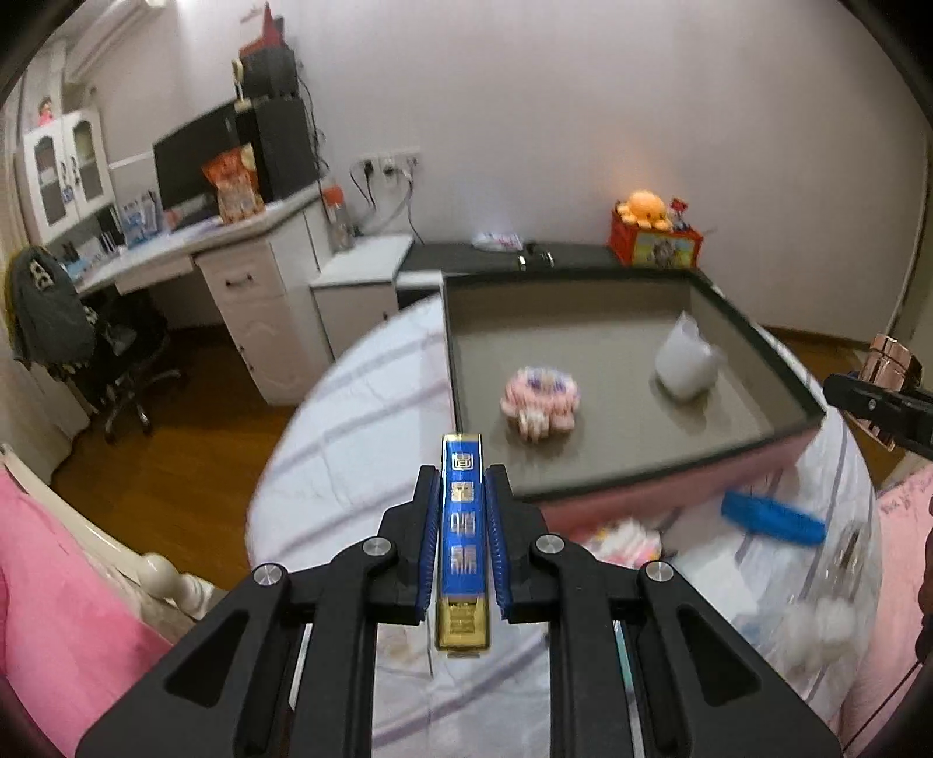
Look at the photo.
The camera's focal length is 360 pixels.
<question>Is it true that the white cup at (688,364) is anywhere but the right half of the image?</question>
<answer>no</answer>
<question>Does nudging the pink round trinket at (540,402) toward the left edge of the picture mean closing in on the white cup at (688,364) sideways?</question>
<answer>no</answer>
